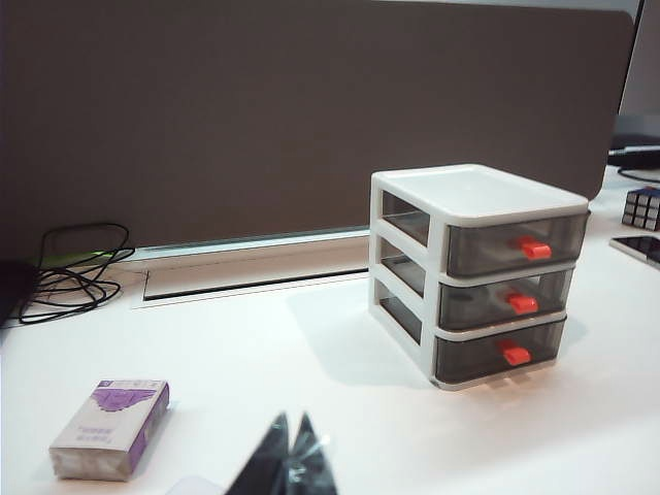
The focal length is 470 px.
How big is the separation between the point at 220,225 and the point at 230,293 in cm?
14.3

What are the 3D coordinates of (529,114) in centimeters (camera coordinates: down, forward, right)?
(-21.7, 76.4, 31.0)

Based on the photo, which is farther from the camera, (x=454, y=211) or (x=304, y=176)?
(x=304, y=176)

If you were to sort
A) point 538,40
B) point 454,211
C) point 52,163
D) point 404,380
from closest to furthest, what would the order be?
point 454,211, point 404,380, point 52,163, point 538,40

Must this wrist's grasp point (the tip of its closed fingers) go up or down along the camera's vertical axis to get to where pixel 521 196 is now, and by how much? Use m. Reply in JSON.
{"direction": "up", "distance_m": 0.083}

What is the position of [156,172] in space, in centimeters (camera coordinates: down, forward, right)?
(-10.4, 64.0, -24.9)

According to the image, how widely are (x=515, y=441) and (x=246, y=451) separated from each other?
200 mm

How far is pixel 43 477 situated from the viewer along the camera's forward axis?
0.325 meters

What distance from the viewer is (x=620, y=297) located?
1.884 feet

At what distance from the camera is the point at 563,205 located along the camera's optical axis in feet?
1.230

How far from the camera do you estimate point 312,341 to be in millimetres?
485

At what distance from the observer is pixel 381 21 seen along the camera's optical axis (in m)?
0.643

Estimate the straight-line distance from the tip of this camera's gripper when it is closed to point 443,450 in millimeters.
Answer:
287

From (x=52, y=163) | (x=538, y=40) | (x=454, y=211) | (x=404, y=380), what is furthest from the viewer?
(x=538, y=40)

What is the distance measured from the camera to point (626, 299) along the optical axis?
56.8 cm

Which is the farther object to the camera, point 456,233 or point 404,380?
point 404,380

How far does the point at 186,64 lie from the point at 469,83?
41.0cm

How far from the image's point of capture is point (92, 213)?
0.640 m

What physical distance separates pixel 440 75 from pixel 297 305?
1.331 ft

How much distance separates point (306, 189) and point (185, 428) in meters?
0.416

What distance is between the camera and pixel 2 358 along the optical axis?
46.1 cm

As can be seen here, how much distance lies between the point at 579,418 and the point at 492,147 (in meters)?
0.498

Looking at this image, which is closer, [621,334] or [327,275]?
[621,334]

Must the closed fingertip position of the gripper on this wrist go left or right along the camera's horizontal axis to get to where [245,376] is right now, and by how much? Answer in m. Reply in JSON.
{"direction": "left", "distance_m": 0.076}

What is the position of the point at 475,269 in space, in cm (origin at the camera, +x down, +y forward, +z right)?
(1.7, 36.9, 10.8)

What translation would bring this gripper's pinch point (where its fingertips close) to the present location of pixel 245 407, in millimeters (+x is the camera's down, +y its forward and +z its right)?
(95, 296, -68)

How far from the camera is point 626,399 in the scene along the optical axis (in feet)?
1.301
